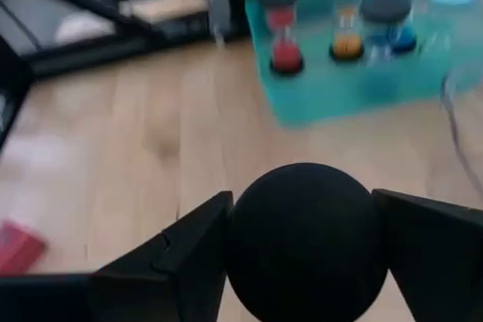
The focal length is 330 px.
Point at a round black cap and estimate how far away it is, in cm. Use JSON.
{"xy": [307, 254], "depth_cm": 8.7}
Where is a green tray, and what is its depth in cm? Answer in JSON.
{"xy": [468, 34], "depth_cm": 32.1}
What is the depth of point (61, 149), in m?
0.397
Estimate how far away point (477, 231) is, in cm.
6.3
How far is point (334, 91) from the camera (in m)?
0.331
